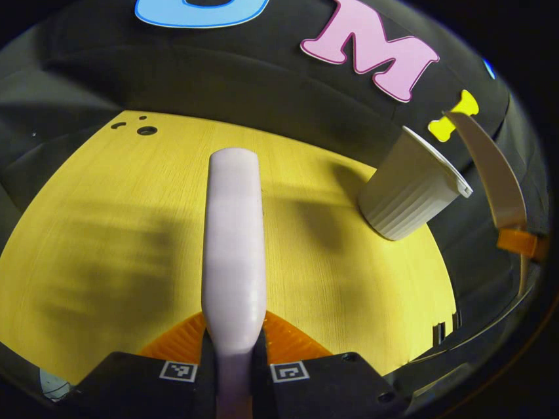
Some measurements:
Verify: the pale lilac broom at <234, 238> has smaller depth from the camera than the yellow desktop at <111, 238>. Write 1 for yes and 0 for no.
1
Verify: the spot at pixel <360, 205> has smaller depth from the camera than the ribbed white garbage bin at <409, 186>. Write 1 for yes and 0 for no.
0
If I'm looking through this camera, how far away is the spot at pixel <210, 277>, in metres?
0.102 metres
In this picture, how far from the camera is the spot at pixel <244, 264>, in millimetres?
109 millimetres
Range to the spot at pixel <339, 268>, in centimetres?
35.5 centimetres
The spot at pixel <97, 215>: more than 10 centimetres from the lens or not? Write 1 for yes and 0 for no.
1
